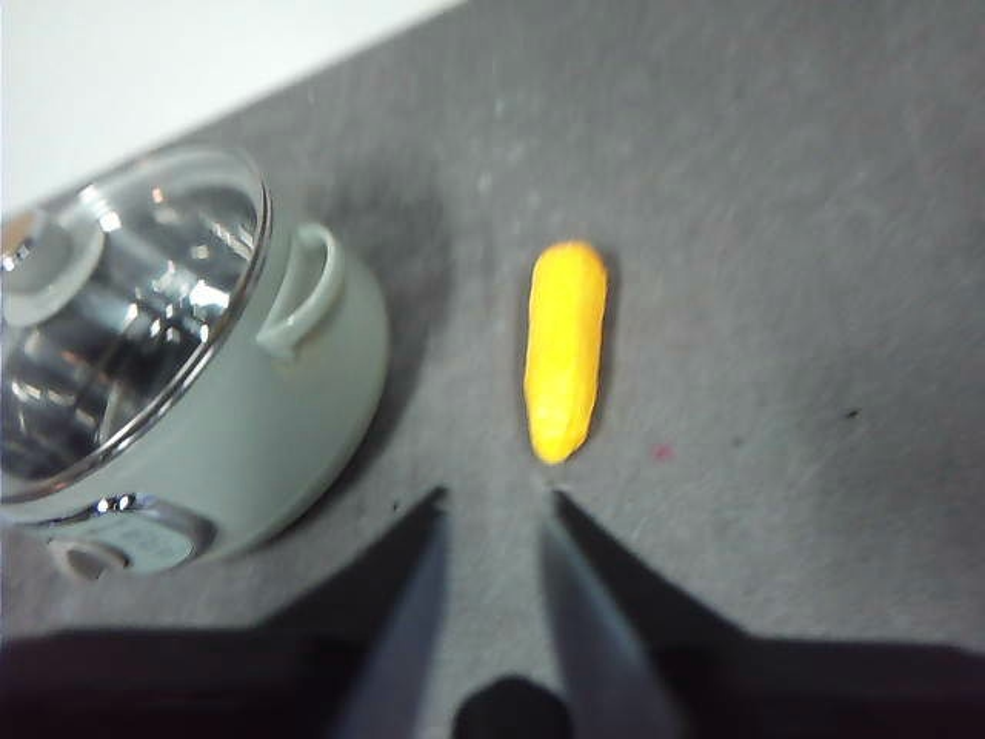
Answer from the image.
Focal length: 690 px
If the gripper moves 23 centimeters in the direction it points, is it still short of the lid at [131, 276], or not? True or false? True
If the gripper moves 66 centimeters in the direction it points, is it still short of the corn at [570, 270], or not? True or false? False
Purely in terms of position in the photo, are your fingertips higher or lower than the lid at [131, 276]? Lower
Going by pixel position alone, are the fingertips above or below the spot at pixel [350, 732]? Above
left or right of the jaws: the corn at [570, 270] Right
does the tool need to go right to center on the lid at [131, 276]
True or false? False
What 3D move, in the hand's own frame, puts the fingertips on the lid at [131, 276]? Left: 24.9 centimeters, down: 4.0 centimeters, forward: 34.3 centimeters
